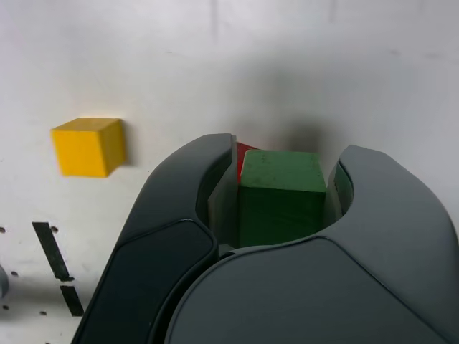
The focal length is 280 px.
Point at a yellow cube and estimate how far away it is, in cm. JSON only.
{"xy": [89, 146], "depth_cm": 22.5}
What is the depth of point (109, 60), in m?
0.232
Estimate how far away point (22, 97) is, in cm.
25.2
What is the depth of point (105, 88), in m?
0.242
